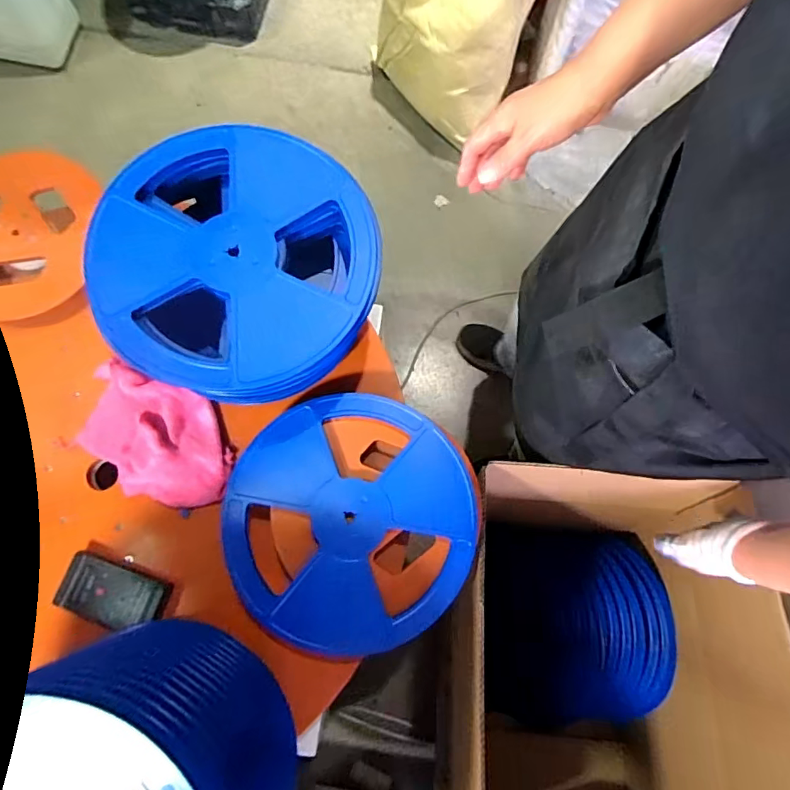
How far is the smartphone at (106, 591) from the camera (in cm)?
65.2
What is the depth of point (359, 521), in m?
0.643
